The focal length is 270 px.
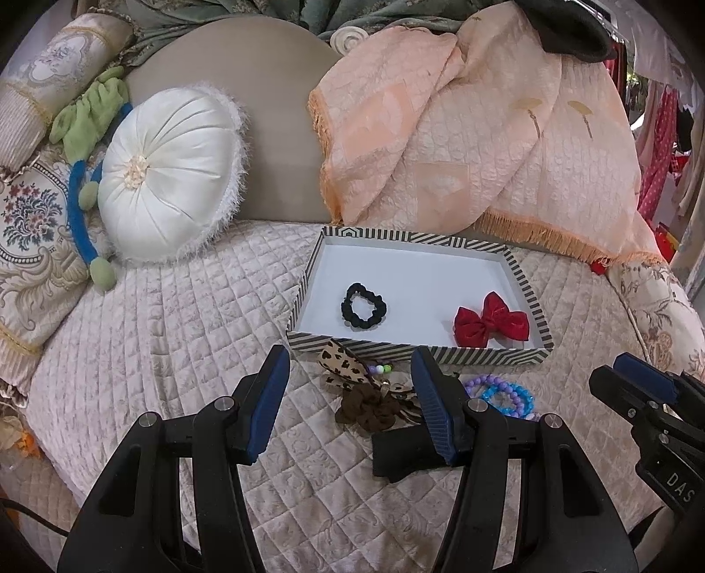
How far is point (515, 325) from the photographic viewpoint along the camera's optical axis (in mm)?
305

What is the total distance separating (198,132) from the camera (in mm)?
364

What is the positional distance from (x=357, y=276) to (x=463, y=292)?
16.4cm

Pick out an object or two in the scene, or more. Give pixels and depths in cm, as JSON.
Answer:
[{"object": "leopard-print ribbon bow", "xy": [342, 362], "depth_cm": 25.6}, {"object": "shallow black-and-white striped cardboard tray", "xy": [527, 294], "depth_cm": 34.9}, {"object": "brown fabric scrunchie", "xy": [372, 407], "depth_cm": 24.0}, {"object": "black fabric scrunchie", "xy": [364, 305], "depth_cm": 36.4}, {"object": "peach fringed throw", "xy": [463, 132], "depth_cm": 39.1}, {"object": "white round pleated cushion", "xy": [170, 174], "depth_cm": 37.1}]

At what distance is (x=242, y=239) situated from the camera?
0.502 meters

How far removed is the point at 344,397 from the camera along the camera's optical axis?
24.4 centimetres

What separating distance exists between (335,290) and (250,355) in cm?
14.8

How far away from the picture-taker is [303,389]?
28.1cm

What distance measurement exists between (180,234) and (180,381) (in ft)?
0.869

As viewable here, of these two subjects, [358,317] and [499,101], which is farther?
[499,101]

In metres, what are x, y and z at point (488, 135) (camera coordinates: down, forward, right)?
(-0.269, 0.377, 0.245)

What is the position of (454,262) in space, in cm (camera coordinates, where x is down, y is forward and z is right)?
(-4.4, 43.5, 17.8)

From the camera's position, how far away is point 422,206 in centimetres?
46.4

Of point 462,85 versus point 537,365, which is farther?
point 462,85

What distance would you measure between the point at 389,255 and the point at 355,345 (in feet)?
0.680

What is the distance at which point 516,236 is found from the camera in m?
0.457

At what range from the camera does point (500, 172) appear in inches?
15.16

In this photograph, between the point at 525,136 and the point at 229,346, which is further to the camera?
the point at 525,136
